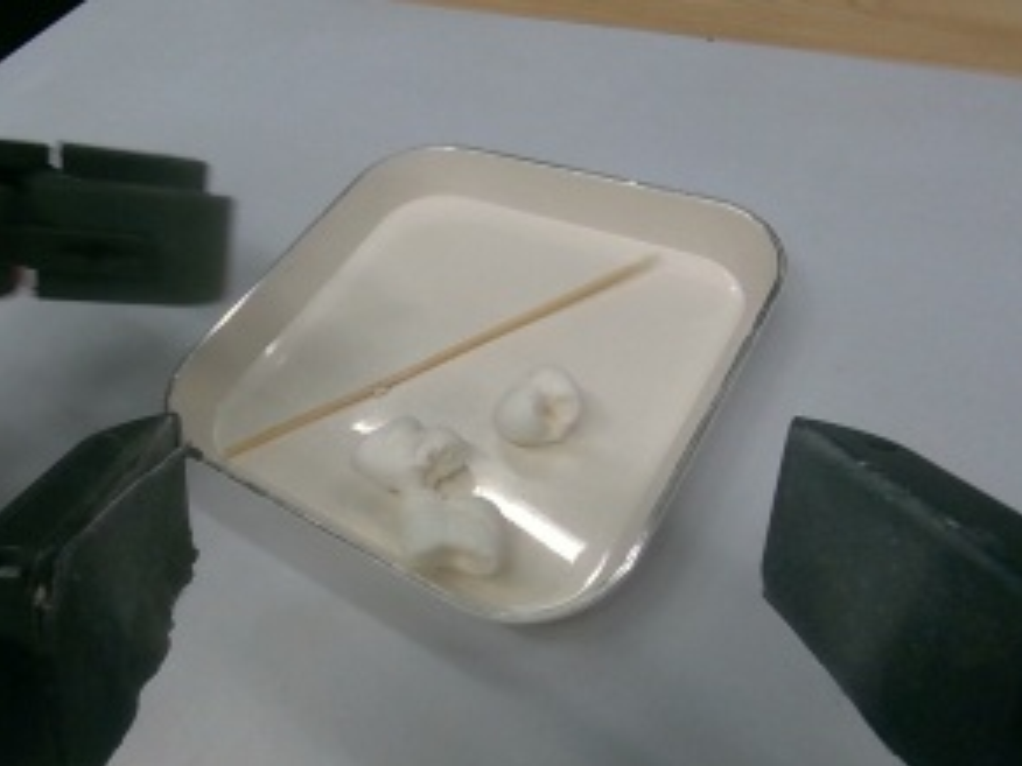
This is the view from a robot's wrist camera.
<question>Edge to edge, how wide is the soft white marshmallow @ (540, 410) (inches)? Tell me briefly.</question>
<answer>Probably around 0.9 inches.</answer>
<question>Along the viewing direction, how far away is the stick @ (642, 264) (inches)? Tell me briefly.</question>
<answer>It's roughly 9.7 inches from the lens.</answer>
